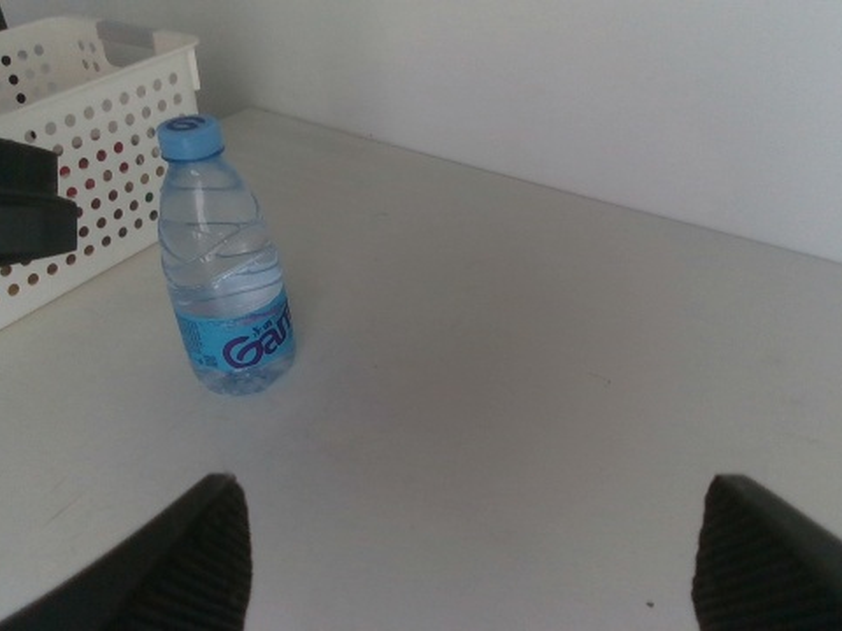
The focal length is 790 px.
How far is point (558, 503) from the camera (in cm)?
40.2
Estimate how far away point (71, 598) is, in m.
0.08
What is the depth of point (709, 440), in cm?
43.5
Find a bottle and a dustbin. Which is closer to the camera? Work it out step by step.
Bottle: at (223, 263), depth: about 43.3 cm
Dustbin: at (65, 121), depth: about 53.3 cm
Compare the depths: 43.3 < 53.3
Closer to the camera: bottle
